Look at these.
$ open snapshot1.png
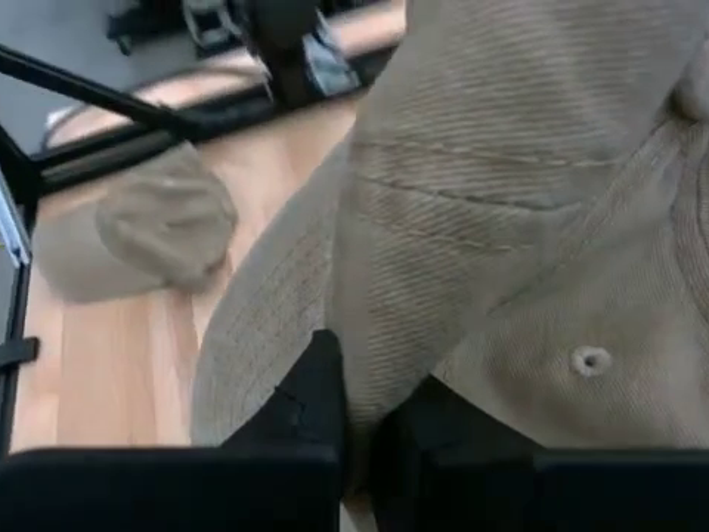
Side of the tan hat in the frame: left.
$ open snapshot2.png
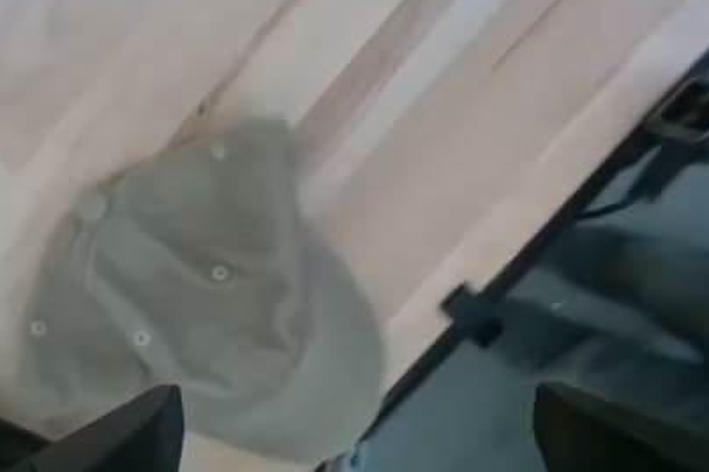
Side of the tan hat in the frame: left.
